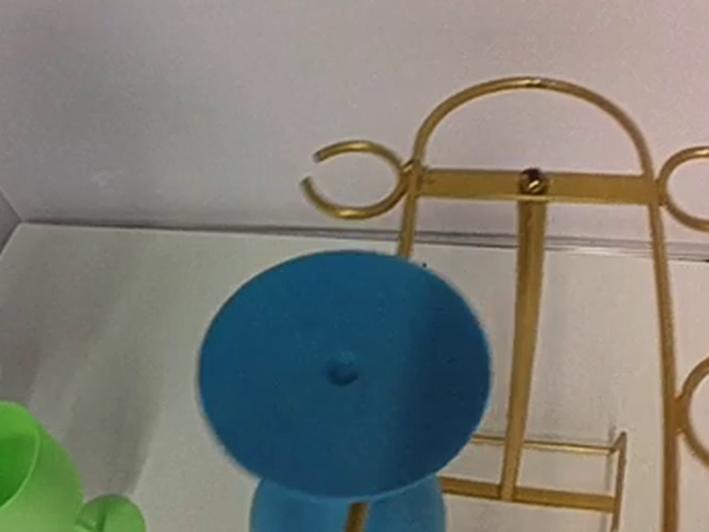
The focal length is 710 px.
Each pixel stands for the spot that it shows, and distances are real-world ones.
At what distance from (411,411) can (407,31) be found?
0.39 metres

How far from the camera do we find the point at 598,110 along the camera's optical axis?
1.697 feet

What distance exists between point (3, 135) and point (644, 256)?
2.112 feet

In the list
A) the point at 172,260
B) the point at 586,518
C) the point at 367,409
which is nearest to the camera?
the point at 367,409

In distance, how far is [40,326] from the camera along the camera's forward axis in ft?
2.21

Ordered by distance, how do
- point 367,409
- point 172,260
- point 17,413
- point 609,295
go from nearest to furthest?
point 367,409 < point 17,413 < point 609,295 < point 172,260

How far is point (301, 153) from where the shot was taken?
61.9cm

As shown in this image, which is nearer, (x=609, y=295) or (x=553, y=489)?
(x=553, y=489)

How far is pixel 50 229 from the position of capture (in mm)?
764

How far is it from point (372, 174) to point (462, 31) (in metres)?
0.17

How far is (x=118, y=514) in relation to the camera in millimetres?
526

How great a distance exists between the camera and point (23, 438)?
425 mm

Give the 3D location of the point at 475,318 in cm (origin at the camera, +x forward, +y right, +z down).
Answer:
(18.5, 3.2, 1.4)

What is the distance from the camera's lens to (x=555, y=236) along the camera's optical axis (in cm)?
62.5

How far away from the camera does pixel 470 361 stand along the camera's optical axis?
17.9cm

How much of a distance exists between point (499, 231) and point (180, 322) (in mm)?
305

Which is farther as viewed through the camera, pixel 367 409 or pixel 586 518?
pixel 586 518

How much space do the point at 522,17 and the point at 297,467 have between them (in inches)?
15.80

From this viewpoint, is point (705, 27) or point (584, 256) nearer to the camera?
point (705, 27)

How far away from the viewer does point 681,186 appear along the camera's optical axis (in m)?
0.56

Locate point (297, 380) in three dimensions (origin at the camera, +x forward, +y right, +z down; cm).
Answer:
(17.8, -1.4, 2.9)

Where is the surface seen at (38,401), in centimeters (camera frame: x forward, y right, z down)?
(61.4, -29.6, 13.0)

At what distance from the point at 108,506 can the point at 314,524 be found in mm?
372
